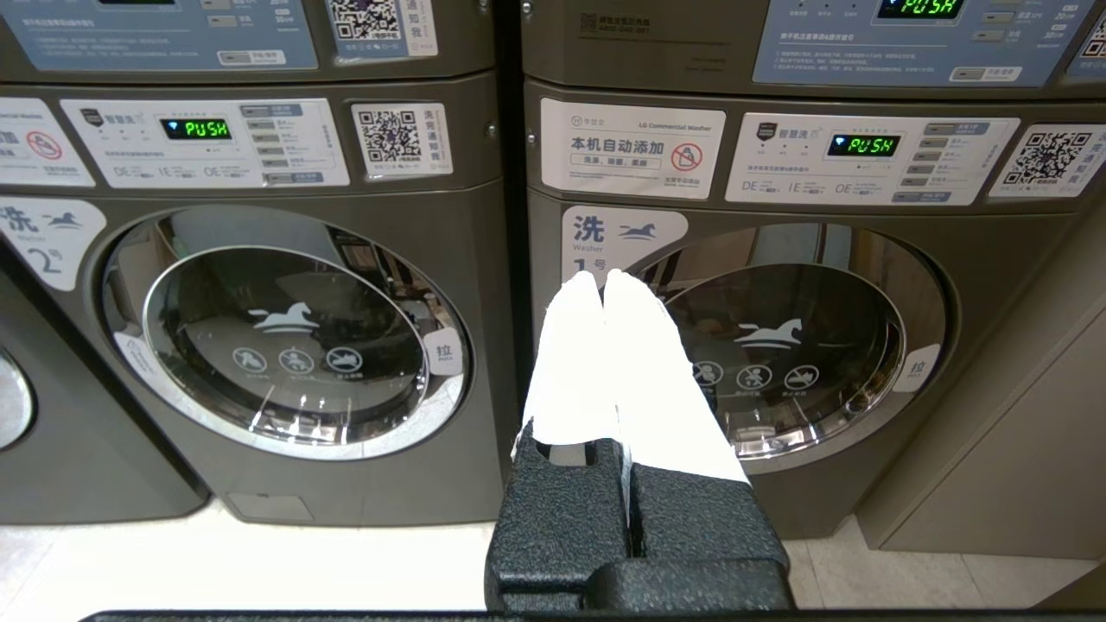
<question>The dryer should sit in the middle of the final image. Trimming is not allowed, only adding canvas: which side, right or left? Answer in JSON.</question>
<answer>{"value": "left"}</answer>
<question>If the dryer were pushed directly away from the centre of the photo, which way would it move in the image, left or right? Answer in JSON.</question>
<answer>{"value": "left"}</answer>
